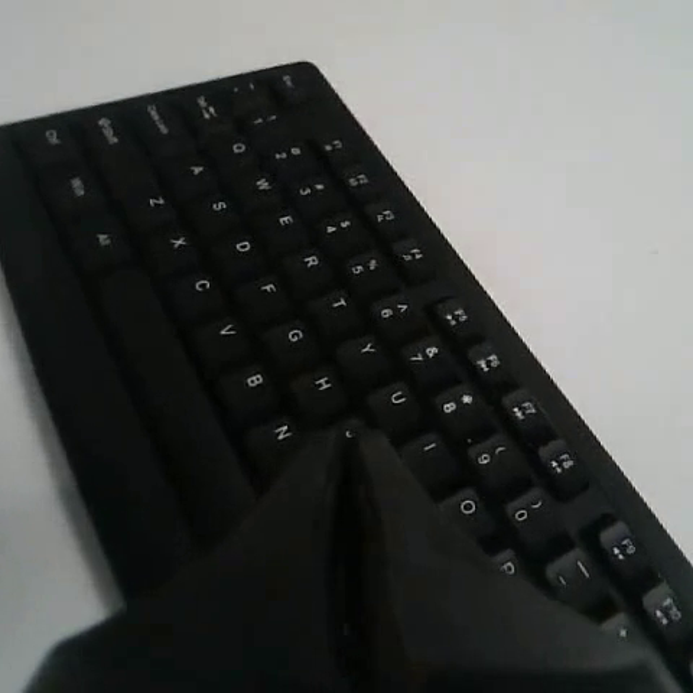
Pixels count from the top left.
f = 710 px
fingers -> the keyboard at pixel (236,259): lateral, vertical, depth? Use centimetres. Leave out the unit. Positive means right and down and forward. -3.3, -0.8, 13.1
